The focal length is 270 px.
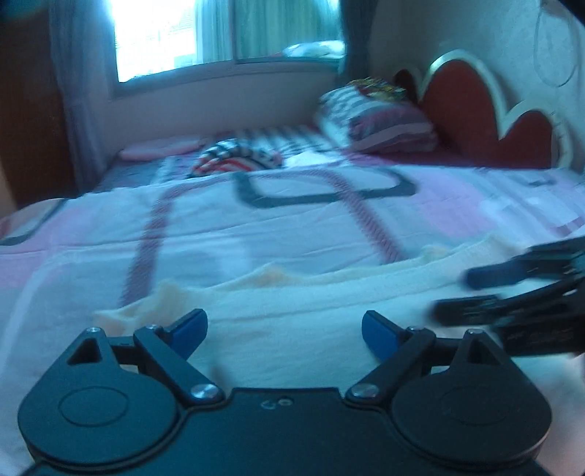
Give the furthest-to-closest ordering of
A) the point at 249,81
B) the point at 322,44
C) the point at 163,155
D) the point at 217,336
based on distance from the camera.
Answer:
the point at 322,44
the point at 249,81
the point at 163,155
the point at 217,336

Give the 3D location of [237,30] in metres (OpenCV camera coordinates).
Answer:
(-0.326, -1.438, 1.362)

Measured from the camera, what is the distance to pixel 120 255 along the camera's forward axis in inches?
9.51

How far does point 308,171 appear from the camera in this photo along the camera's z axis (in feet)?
1.256

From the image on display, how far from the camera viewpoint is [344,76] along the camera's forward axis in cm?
156.3

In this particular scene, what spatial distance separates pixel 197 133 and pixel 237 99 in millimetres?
346

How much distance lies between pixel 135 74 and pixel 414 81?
6.352ft

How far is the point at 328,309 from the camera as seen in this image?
188 millimetres

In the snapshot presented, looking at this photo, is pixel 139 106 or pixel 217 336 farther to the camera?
pixel 139 106

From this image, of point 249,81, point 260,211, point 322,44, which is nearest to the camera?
point 260,211

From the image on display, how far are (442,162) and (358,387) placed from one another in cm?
139.9

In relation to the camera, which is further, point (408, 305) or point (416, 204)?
point (416, 204)

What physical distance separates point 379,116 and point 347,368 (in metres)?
1.309

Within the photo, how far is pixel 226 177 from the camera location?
374 mm

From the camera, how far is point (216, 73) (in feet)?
4.792

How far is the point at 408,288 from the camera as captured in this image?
202 millimetres

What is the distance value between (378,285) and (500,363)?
0.145 m

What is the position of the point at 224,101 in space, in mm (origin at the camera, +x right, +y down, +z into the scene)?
(-403, -960, 1568)

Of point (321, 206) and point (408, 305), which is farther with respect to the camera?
point (321, 206)

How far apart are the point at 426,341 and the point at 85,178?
79.28 inches

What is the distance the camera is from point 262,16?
54.88 inches

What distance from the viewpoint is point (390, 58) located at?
153.2cm

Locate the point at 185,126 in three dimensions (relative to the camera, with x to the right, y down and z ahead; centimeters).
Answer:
(-66.1, -79.9, 158.6)
